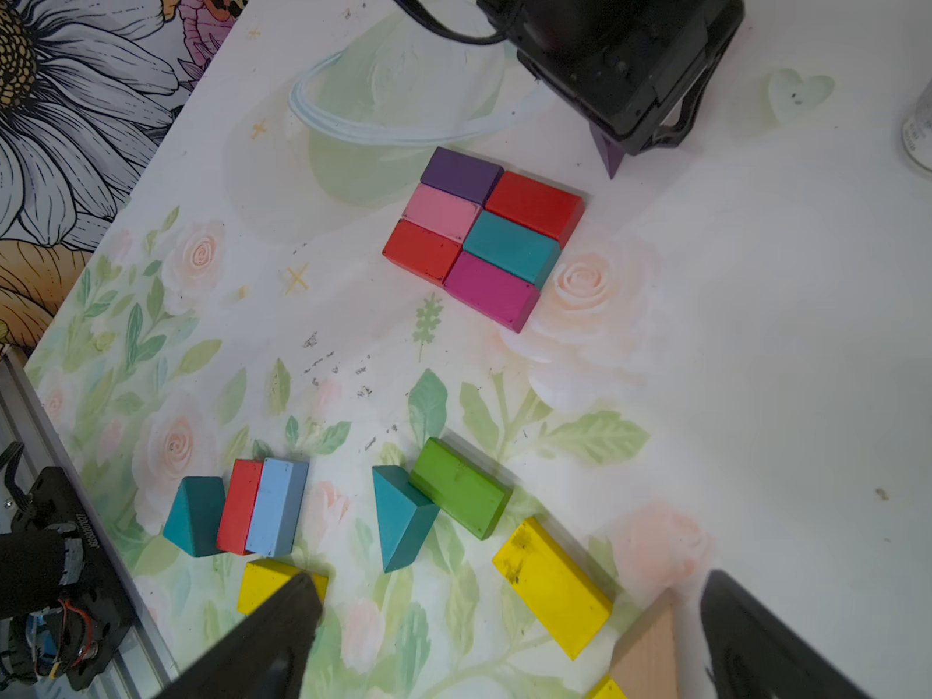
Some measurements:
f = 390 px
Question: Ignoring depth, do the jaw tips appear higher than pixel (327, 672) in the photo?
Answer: Yes

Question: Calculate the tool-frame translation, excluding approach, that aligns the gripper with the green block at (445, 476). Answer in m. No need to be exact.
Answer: 0.04 m to the left, 0.07 m down

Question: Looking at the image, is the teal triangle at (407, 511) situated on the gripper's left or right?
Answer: Left

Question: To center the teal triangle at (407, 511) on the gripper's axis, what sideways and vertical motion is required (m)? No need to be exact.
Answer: 0.06 m to the left, 0.08 m down

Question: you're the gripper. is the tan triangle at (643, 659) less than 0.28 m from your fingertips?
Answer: Yes

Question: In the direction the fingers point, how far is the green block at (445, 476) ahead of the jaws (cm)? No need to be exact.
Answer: Roughly 12 cm

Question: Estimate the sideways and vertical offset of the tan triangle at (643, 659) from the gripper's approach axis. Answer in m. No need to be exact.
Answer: 0.06 m to the right, 0.10 m down

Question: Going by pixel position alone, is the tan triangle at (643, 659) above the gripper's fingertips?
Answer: No

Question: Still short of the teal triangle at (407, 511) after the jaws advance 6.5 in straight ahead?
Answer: No

